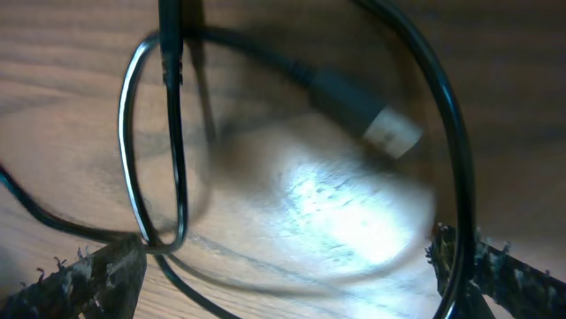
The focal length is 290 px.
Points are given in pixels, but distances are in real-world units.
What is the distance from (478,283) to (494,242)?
0.026 m

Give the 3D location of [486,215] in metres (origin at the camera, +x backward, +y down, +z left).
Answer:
(-0.090, 0.018, -0.066)

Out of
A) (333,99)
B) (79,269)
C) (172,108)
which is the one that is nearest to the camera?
(79,269)

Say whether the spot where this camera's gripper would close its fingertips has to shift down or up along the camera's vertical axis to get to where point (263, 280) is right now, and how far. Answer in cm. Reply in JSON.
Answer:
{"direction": "down", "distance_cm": 2.1}

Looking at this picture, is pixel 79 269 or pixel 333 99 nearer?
pixel 79 269

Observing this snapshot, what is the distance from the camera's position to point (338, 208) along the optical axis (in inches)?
4.20

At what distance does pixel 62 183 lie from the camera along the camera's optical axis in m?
0.158

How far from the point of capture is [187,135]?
118 millimetres

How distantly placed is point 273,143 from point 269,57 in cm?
3.0

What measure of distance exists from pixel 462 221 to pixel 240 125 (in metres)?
0.080

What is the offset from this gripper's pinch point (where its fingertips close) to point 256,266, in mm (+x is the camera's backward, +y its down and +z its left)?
(-36, 14, 11)

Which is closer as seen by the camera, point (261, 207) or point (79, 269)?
point (79, 269)

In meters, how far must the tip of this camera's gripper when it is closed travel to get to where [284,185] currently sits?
0.029

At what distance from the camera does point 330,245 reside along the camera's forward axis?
11.3cm

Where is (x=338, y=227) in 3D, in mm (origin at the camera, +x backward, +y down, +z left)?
(-110, 26, -22)

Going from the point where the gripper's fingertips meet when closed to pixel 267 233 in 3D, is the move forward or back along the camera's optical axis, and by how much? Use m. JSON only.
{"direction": "forward", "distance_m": 0.027}

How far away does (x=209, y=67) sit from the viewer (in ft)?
0.343

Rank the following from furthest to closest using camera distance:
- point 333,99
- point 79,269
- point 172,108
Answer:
1. point 172,108
2. point 333,99
3. point 79,269

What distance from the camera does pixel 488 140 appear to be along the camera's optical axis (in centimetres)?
8.3

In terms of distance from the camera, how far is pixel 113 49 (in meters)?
0.116

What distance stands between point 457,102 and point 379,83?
0.074ft

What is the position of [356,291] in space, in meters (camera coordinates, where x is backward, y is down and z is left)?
(-0.117, 0.055, -0.031)

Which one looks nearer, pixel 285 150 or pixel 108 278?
pixel 108 278

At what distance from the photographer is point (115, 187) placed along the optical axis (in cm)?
14.4

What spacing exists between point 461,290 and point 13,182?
23.4 centimetres

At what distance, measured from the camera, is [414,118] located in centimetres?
8.8

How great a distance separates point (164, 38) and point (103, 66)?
0.125 feet
